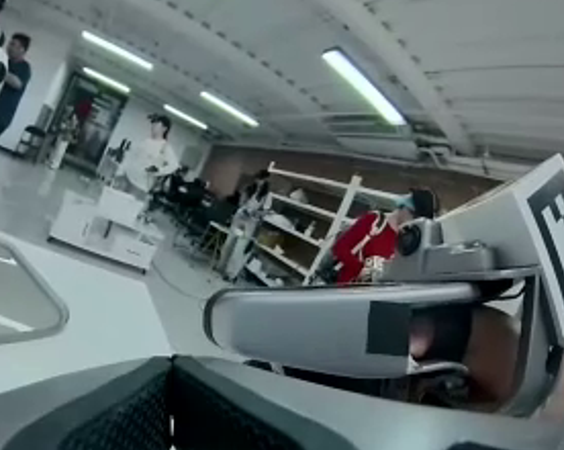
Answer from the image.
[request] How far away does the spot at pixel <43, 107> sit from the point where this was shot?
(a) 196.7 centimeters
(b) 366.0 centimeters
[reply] b
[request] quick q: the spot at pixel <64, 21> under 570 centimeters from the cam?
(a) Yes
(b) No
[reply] a
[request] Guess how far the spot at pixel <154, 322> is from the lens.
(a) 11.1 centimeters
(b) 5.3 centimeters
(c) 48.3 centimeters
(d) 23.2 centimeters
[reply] c
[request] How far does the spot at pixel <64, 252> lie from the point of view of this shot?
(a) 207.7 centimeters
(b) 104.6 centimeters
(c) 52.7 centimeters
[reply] a
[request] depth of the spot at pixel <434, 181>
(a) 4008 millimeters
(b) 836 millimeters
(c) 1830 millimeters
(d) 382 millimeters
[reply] a
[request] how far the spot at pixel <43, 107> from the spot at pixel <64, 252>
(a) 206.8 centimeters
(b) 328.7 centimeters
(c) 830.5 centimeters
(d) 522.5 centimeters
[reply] b
